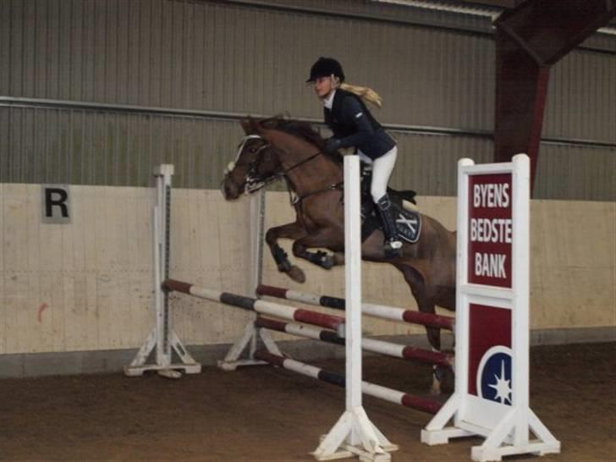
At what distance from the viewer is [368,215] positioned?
6.02 metres

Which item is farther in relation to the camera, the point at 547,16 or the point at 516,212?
the point at 547,16

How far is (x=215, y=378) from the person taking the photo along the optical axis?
23.8ft

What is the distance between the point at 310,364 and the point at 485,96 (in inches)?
170

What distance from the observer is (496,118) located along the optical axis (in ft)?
33.8

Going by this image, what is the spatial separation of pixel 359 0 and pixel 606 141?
4.04 m

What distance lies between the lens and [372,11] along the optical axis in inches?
391

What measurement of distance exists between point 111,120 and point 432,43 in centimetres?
393

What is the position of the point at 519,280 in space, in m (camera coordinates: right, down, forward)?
(1.06, 0.25, 4.49)

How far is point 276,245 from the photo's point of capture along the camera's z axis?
6.01 m

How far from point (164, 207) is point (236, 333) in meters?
1.42

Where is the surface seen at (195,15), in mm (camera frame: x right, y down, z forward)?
(-1117, -2145, 8938)

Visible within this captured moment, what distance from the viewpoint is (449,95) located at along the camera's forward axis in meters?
10.5

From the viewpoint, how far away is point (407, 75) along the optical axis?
33.6 ft

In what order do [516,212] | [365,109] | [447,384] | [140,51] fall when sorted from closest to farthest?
[516,212] → [365,109] → [447,384] → [140,51]

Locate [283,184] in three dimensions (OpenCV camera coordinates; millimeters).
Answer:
(-256, -490, 9539)

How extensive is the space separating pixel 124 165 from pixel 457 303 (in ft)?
15.4

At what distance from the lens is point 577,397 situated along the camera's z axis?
6.62 m

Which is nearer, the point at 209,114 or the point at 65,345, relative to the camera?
the point at 65,345

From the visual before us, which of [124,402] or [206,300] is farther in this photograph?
[206,300]

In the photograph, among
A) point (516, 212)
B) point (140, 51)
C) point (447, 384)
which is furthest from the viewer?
point (140, 51)

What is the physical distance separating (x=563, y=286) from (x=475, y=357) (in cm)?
550

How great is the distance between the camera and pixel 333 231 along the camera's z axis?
5977 millimetres
